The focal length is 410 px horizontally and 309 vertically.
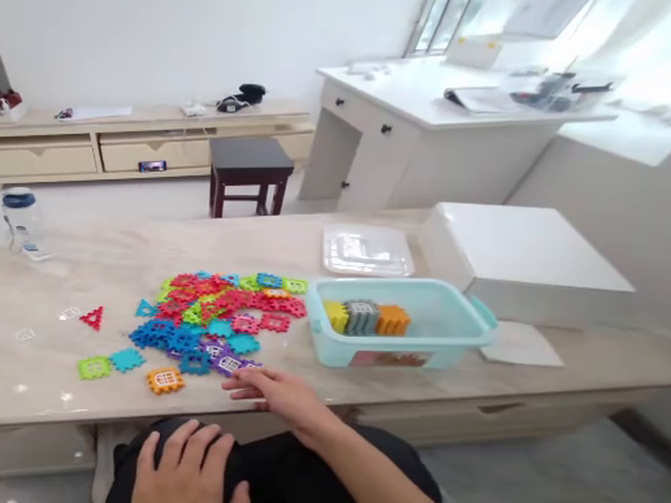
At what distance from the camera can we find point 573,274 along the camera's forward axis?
3.008 ft

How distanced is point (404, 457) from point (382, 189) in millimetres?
1081

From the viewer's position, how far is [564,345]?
924 mm

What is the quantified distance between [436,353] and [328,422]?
0.322m

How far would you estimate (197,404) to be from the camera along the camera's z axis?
582mm

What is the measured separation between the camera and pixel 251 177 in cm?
151.7

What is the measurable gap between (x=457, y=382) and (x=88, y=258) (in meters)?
0.787

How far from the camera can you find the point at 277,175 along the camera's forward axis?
1544 mm

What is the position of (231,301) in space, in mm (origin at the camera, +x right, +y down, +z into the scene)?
(-192, 127, 789)

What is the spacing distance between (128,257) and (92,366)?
0.393 m

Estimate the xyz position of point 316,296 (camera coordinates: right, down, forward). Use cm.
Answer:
(-3.1, 9.8, 71.3)

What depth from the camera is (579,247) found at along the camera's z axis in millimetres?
996

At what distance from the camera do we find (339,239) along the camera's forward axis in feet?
3.566

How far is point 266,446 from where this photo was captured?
51.7cm

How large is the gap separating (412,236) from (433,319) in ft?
1.154

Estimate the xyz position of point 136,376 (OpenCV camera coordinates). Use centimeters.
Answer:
(-30.5, 26.8, 59.1)

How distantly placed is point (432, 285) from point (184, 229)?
0.606 m

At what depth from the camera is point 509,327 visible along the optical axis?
2.870 ft
